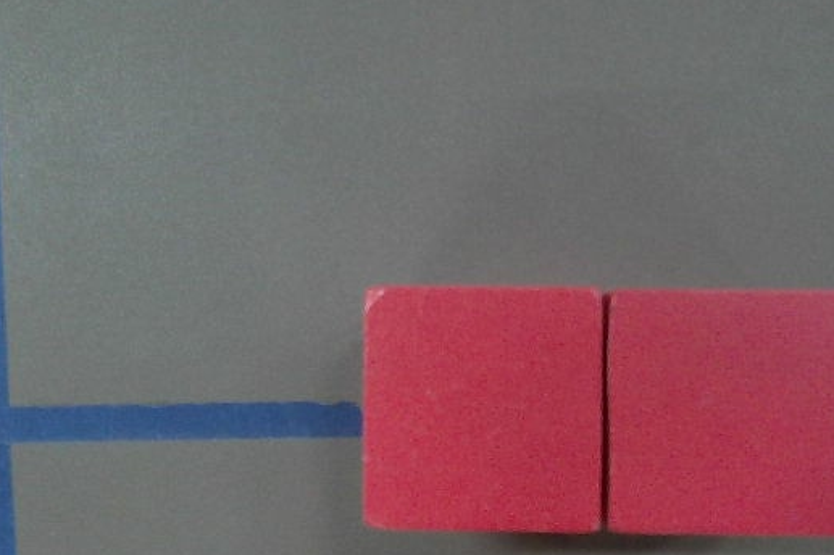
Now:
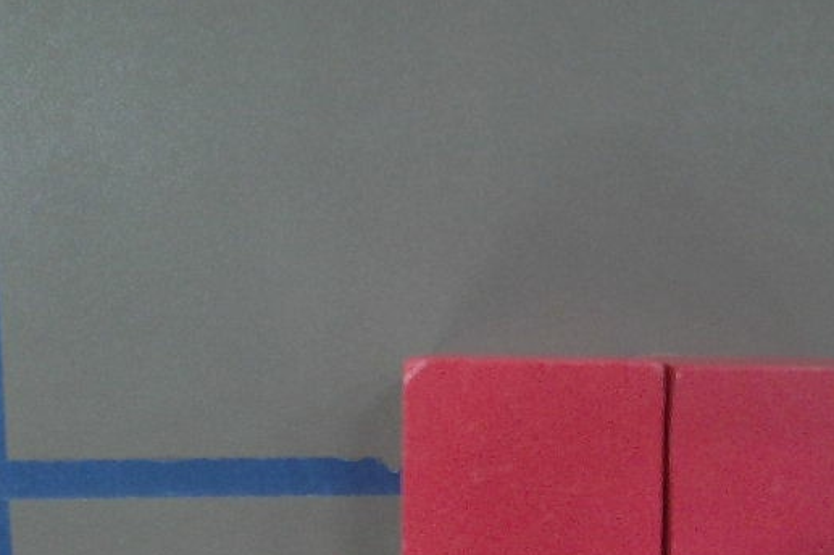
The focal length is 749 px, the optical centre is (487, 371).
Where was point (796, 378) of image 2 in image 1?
[722, 300]
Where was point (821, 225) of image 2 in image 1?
[765, 180]
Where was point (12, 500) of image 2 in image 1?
[13, 444]
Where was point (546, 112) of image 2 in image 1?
[506, 78]
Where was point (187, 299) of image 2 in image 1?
[176, 254]
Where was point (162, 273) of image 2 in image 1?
[153, 231]
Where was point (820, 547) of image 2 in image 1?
[748, 457]
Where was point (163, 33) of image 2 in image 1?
[155, 11]
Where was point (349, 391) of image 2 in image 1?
[325, 339]
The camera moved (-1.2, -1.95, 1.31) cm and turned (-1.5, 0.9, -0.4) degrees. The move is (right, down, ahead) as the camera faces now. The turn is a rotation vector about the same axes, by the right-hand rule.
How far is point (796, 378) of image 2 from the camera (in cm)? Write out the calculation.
Same point in image 1: (722, 300)
Lens distortion: small
With the camera's turn undone = (722, 300) rotated by (1.5, -0.9, 0.4) degrees = (710, 282)
Disparity in y = 282 - 378 = -96 px
Pixels from centre = 282 - 371 = -89 px
Depth = (focal length * move down - pixels from centre * move ahead) / disparity = (749 * (-1.95) - (-89) * 1.31) / (-96) = (-1460.55 - (-116.59)) / (-96) = -1343.96 / (-96) = 14.0 cm
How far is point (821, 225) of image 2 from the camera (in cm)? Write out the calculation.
Same point in image 1: (765, 180)
Lens distortion: small
With the camera's turn undone = (765, 180) rotated by (1.5, -0.9, 0.4) degrees = (755, 162)
Disparity in x = 755 - 821 = -66 px
Pixels from centre = 755 - 487 = 268 px
Depth = (focal length * move right - pixels from centre * move ahead) / disparity = (749 * (-1.2) - 268 * 1.31) / (-66) = (-898.8 - 351.08) / (-66) = -1249.88 / (-66) = 18.9 cm
